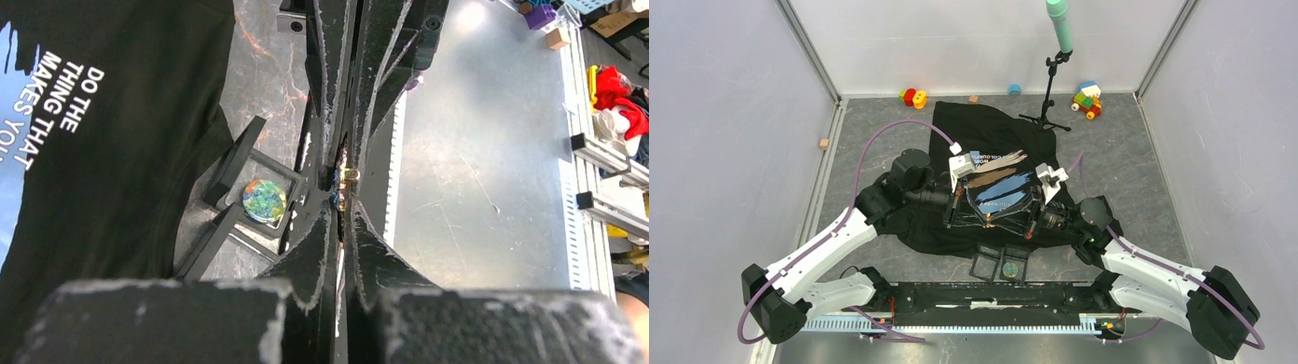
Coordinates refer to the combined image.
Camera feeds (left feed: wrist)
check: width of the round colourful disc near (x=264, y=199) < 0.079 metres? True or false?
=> true
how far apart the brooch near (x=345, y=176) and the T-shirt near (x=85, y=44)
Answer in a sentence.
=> I get 0.331 metres.
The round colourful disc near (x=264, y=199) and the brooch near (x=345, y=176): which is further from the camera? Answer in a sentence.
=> The round colourful disc is deeper.
